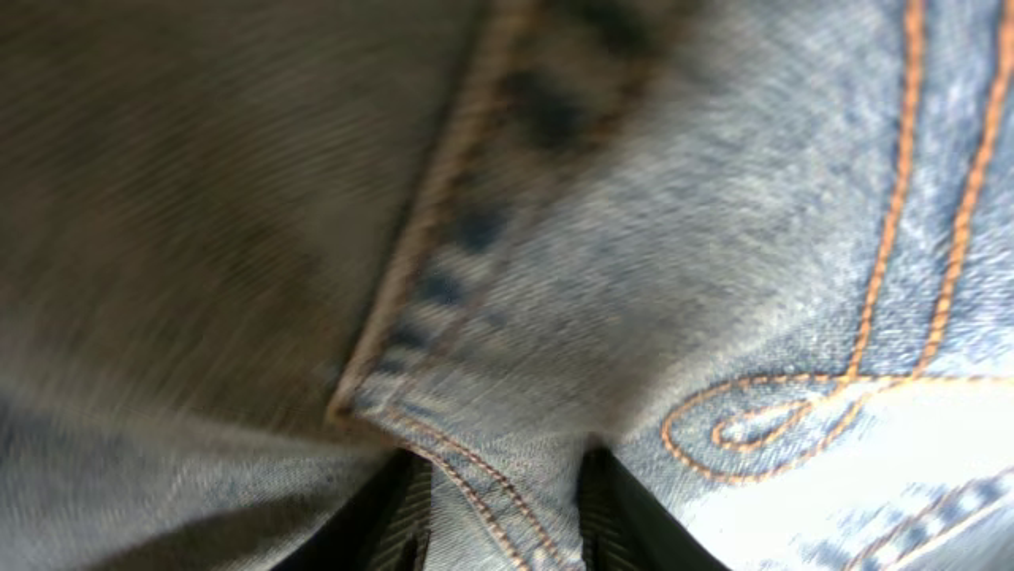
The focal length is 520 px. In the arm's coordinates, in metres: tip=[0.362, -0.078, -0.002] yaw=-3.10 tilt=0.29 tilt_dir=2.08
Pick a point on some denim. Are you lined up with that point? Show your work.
Denim: at (674, 272)
Where the gripper would land: (504, 468)
Error right in the picture ≈ 0.027 m
Error up in the picture ≈ 0.039 m
Picture right, in the arm's axes = (cos(yaw), sin(yaw)) = (cos(-3.10), sin(-3.10)) = (-0.999, -0.042)
Picture up, in the arm's axes = (-sin(yaw), cos(yaw)) = (0.042, -0.999)
Move = error right · picture right + error up · picture up = 0.027 · (-0.999, -0.042) + 0.039 · (0.042, -0.999) = (-0.025, -0.040) m
Goal = tip + move = (0.362, -0.078) + (-0.025, -0.040) = (0.337, -0.118) m
Distance to move = √((-0.025)² + (-0.040)²) = 0.047 m
Lined up (within 0.02 m)? 0.047 ≥ 0.02, so no
